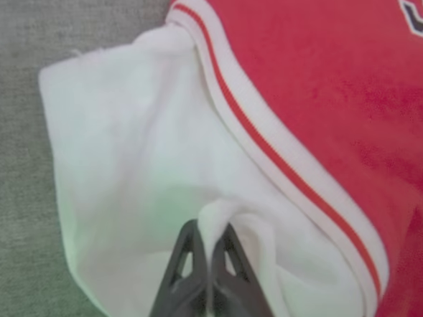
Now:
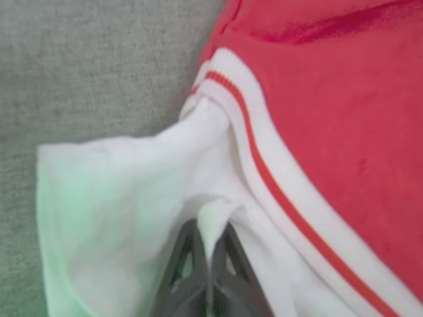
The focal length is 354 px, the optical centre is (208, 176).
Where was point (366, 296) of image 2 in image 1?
[313, 197]
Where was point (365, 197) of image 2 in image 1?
[317, 119]
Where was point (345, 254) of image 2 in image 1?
[297, 163]
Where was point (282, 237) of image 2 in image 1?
[244, 146]
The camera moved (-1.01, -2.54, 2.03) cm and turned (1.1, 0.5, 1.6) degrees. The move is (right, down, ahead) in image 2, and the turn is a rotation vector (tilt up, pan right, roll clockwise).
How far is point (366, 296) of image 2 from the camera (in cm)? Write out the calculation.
Same point in image 1: (313, 197)
Lens distortion: small
With the camera's turn undone = (313, 197) rotated by (-1.1, -0.5, -1.6) degrees = (310, 201)
Parallax in y = 201 - 296 = -95 px
Pixels from centre = 201 - 176 = 25 px
Depth = (focal length * move down - pixels from centre * move ahead) / parallax = (354 * (-2.54) - 25 * 2.03) / (-95) = (-899.16 - 50.75) / (-95) = -949.91 / (-95) = 10.0 cm
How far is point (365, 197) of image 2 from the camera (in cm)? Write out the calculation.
Same point in image 1: (317, 119)
Lens distortion: small
With the camera's turn undone = (317, 119) rotated by (-1.1, -0.5, -1.6) degrees = (312, 123)
Parallax in y = 123 - 197 = -74 px
Pixels from centre = 123 - 176 = -53 px
Depth = (focal length * move down - pixels from centre * move ahead) / parallax = (354 * (-2.54) - (-53) * 2.03) / (-74) = (-899.16 - (-107.59)) / (-74) = -791.57 / (-74) = 10.7 cm
